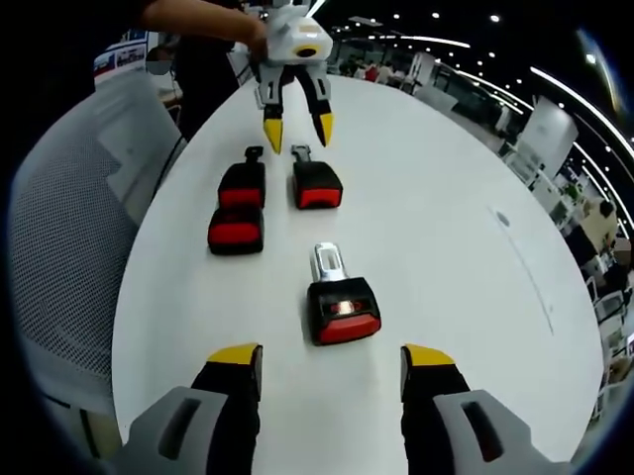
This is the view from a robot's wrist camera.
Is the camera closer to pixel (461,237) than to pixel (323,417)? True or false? false
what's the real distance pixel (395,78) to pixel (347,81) roughly 375.9 cm
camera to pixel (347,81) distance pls roughly 98.7 cm
